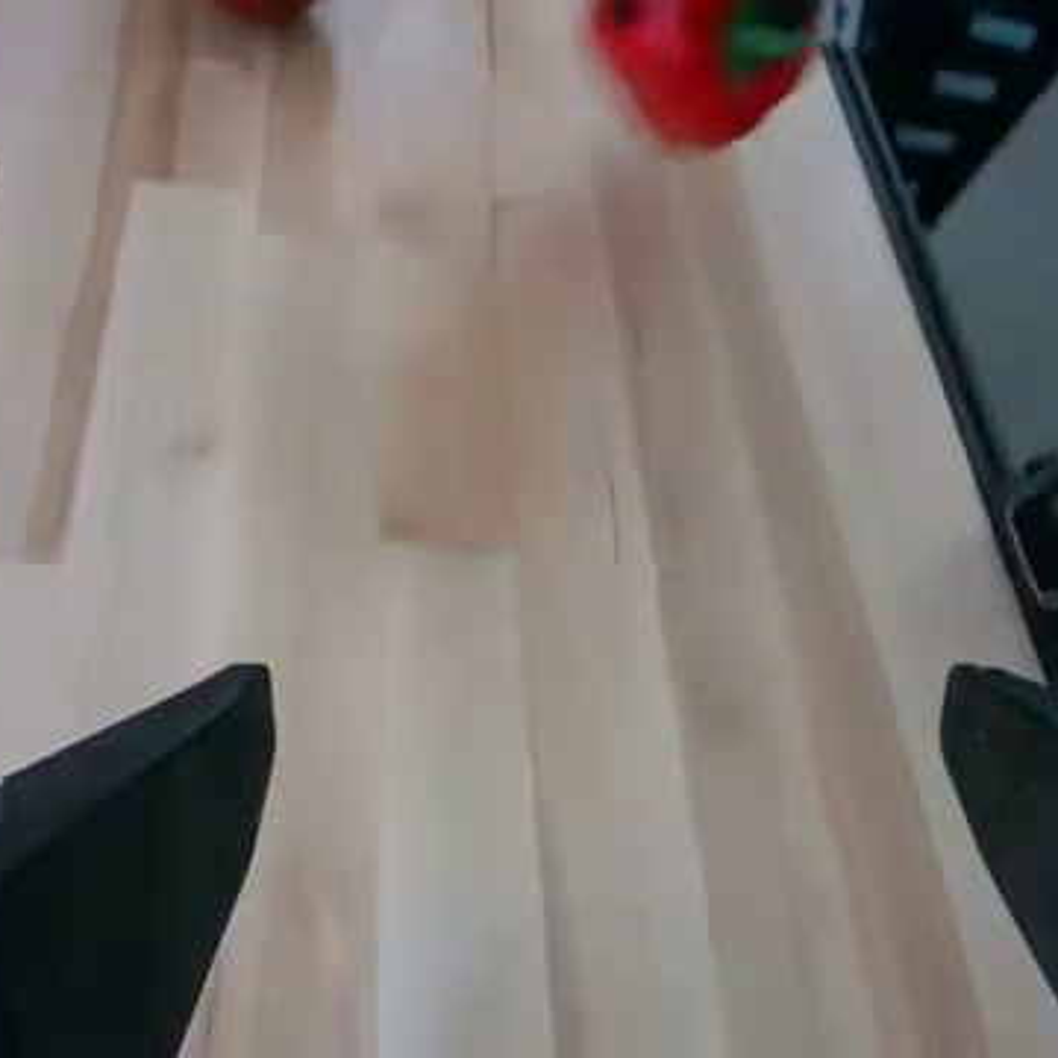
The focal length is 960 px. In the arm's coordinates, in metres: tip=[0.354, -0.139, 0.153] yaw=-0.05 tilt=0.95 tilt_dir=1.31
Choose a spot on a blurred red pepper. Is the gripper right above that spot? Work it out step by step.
Blurred red pepper: pixel (697, 69)
Going straight down, the gripper lands at: (398, 944)
Error right in the picture ≈ 0.060 m
Error up in the picture ≈ 0.243 m
Picture right, in the arm's axes = (cos(yaw), sin(yaw)) = (cos(-0.05), sin(-0.05)) = (0.999, -0.050)
Picture up, in the arm's axes = (-sin(yaw), cos(yaw)) = (0.050, 0.999)
Move = error right · picture right + error up · picture up = 0.060 · (0.999, -0.050) + 0.243 · (0.050, 0.999) = (0.072, 0.240) m
Target = tip + move = (0.354, -0.139) + (0.072, 0.240) = (0.426, 0.101) m
Length of the move = √(0.072² + 0.240²) = 0.251 m
Lined up (within 0.02 m)? 0.251 ≥ 0.02, so no
